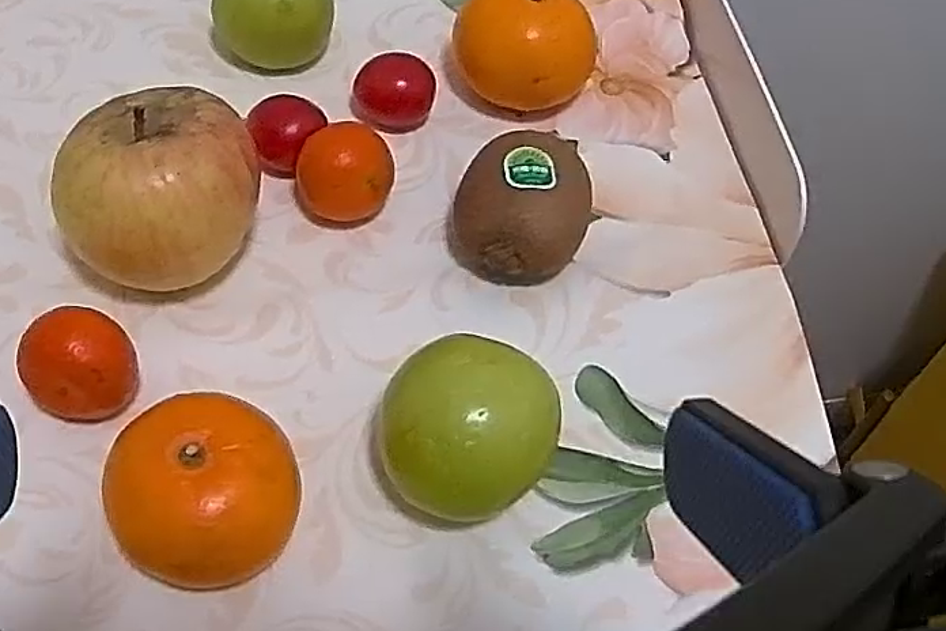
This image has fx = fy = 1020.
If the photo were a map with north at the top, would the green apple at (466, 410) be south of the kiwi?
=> Yes
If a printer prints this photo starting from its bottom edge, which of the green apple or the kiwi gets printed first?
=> The green apple
